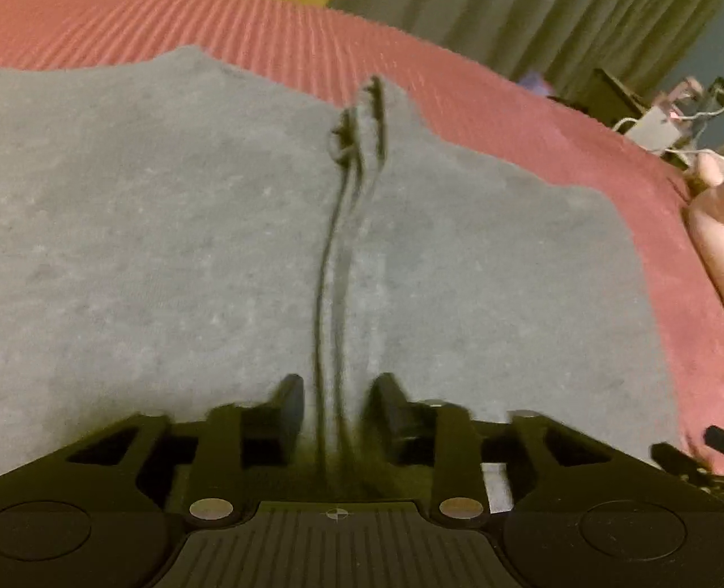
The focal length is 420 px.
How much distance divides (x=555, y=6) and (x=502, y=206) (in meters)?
1.296

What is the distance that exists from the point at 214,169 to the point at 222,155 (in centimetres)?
1.0

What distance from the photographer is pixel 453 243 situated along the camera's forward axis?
22.0cm

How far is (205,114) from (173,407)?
0.154 metres

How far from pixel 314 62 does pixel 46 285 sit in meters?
0.287

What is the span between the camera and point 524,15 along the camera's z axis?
3.496 ft

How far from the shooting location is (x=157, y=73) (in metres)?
0.199

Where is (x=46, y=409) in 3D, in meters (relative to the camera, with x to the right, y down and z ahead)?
(-0.100, 0.038, 0.104)

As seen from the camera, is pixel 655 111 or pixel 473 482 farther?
pixel 655 111

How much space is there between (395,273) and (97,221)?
0.132m

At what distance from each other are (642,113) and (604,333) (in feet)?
4.330

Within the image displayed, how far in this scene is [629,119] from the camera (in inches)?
44.10

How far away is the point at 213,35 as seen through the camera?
290 millimetres

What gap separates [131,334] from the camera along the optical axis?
134 mm

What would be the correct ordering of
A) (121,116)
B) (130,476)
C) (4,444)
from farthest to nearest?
(121,116) > (4,444) > (130,476)

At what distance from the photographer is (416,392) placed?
157 millimetres

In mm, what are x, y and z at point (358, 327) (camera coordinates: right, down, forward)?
(-1, 13, 163)

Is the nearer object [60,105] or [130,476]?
[130,476]

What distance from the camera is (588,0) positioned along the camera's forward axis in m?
1.009

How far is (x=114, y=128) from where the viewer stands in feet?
0.555

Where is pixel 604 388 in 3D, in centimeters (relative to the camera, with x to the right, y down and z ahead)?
(14.1, 5.5, 21.3)

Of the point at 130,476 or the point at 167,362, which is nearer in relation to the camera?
the point at 130,476

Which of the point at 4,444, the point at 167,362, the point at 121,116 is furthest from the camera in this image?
the point at 121,116
